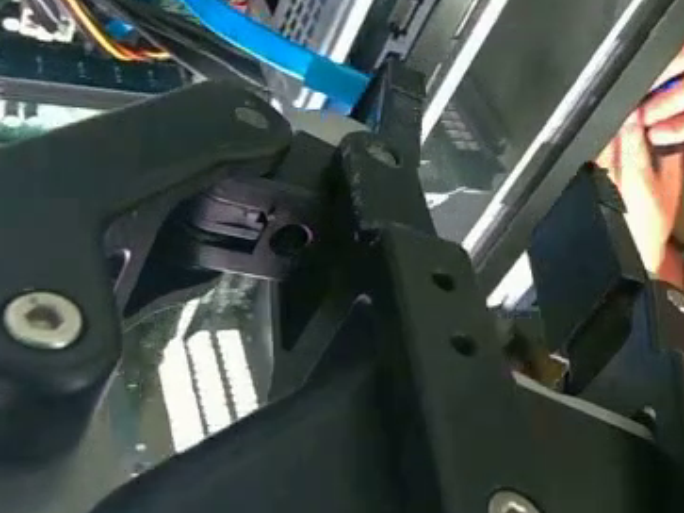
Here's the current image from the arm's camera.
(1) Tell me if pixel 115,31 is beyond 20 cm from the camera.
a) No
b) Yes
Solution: b
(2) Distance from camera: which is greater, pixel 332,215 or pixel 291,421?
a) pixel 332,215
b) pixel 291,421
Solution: a
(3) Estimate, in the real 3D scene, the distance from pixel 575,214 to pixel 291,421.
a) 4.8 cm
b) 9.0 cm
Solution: b
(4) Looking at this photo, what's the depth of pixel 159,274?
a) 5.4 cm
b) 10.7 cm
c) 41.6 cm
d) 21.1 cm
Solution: b
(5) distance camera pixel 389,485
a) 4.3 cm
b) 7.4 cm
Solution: b
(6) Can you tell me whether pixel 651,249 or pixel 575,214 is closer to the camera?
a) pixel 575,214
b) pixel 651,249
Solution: a
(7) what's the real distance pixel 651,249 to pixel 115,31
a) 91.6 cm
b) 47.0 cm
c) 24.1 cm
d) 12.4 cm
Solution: b
